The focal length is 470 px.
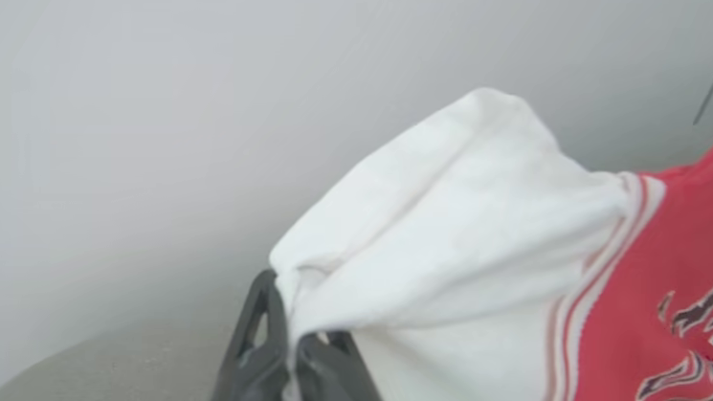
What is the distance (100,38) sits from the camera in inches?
14.10

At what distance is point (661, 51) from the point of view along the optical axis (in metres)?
0.563

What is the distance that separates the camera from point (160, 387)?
1.294 feet

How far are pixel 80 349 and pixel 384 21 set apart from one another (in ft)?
1.407

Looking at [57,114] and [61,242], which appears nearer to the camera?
[57,114]

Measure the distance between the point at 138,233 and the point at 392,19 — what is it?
1.118 ft

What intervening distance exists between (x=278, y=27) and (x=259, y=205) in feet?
0.651

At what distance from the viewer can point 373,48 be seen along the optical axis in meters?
0.444

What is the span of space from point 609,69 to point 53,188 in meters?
0.599

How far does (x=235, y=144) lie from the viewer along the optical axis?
462mm

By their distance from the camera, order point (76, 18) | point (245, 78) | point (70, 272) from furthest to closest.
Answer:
point (70, 272) → point (245, 78) → point (76, 18)

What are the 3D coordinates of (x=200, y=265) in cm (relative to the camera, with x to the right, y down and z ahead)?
(-18.7, 7.9, 55.2)

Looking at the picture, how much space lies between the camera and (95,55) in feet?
1.196

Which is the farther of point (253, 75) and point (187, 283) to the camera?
point (187, 283)

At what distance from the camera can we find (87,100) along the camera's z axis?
0.385 meters

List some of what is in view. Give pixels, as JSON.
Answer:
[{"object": "white sleeve", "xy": [448, 264]}]

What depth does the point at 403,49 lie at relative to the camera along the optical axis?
0.454 metres

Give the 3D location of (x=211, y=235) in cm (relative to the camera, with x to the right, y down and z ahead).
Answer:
(-16.5, 4.1, 52.7)
